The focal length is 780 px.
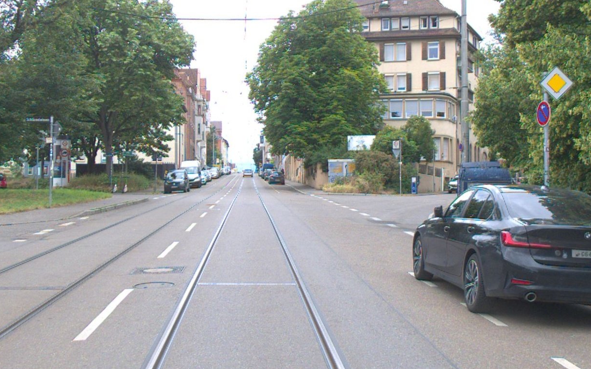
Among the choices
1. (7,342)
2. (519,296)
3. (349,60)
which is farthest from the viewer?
(349,60)

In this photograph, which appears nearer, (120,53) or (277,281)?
(277,281)

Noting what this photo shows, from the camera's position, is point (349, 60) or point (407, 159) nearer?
point (407, 159)

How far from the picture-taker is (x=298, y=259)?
43.9 ft

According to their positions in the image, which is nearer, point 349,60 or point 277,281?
point 277,281

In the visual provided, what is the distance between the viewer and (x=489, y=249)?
8370mm

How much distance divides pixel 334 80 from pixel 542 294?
214 feet

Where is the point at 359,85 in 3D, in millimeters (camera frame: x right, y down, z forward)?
(5783, -8564, 70689)

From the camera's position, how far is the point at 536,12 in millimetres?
22215

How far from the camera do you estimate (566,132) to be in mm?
18384

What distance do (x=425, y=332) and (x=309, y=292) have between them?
8.23ft

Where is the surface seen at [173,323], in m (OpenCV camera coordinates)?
(-1.21, 1.31, 7.72)

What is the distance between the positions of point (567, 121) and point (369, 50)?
59.7 meters

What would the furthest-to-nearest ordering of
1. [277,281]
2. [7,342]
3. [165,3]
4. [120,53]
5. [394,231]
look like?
[165,3]
[120,53]
[394,231]
[277,281]
[7,342]

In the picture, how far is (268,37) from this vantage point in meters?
75.4

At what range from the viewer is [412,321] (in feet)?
27.1

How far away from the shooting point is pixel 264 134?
76.5m

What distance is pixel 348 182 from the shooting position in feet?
203

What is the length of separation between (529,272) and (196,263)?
6.02 meters

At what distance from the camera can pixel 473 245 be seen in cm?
916

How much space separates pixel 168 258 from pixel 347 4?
6293cm

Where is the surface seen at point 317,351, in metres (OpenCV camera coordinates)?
(0.19, 1.35, 6.65)

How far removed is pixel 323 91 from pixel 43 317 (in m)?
64.4
